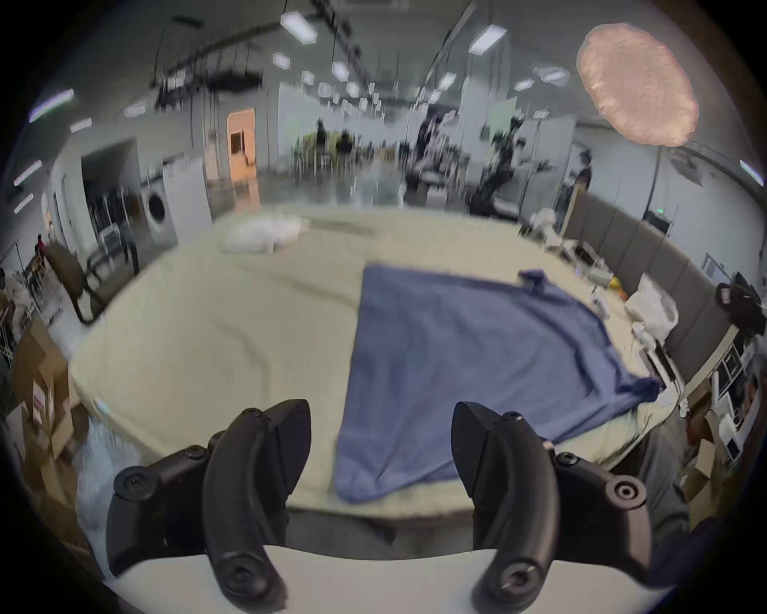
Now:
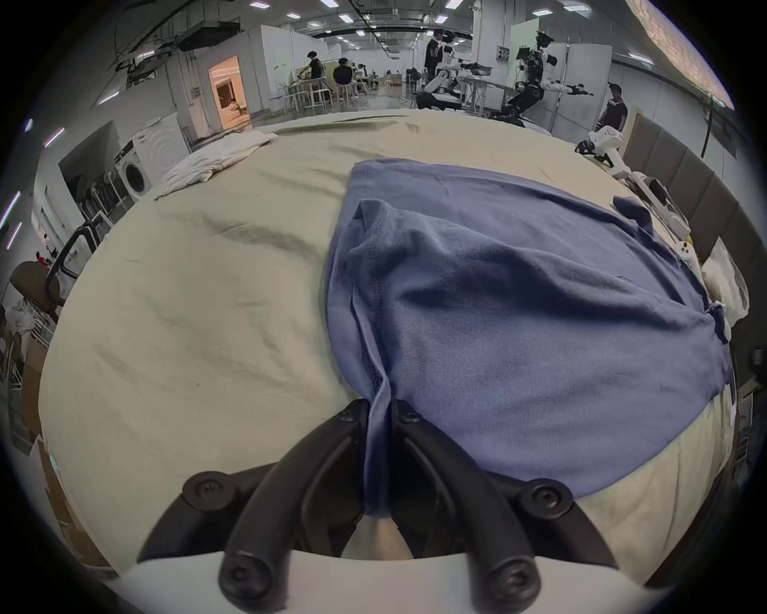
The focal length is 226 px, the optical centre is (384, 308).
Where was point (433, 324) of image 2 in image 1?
[393, 329]
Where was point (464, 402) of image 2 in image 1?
[402, 350]
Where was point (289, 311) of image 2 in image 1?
[347, 324]
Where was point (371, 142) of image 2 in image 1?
[371, 249]
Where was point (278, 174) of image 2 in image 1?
[324, 263]
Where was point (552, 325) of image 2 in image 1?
[437, 333]
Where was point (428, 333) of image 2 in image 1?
[391, 331]
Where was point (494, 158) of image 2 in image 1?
[437, 260]
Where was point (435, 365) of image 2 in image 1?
[393, 340]
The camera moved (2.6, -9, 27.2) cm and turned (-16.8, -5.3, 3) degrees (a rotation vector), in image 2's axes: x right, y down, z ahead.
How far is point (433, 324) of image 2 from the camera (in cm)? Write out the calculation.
Same point in image 1: (393, 329)
Lens distortion: small
With the camera's turn undone = (393, 329) rotated by (16.8, 5.3, -3) degrees = (414, 261)
Parallax in y = 261 - 324 = -63 px
Pixels from centre = 261 - 308 = -47 px
Depth = (focal length × move down - pixels from centre × move ahead) / parallax = (226 × (-9) - (-47) × 27.2) / (-63) = (-2034 - (-1278.4)) / (-63) = -755.6 / (-63) = 12.0 cm
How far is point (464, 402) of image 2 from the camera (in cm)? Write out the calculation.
Same point in image 1: (402, 350)
Lens distortion: too large to triangulate
Depth by eye ≈ 10.1 cm
